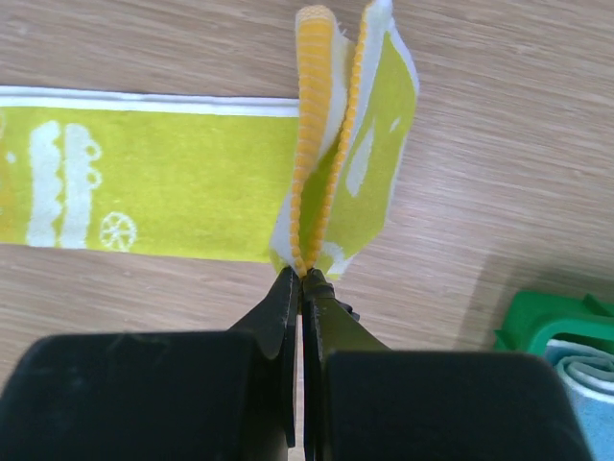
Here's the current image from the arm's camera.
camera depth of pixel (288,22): 24 centimetres
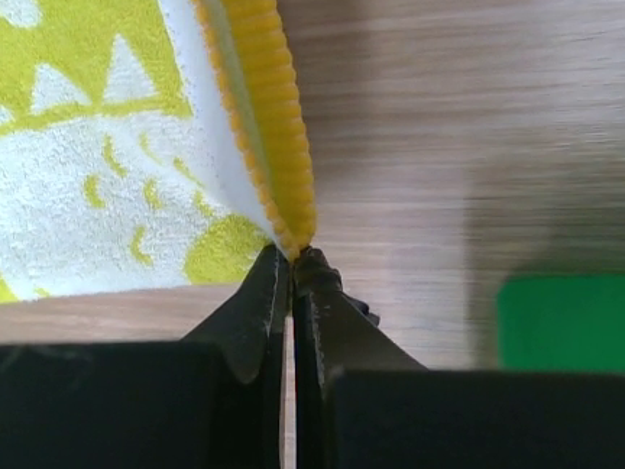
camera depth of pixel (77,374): 3 centimetres
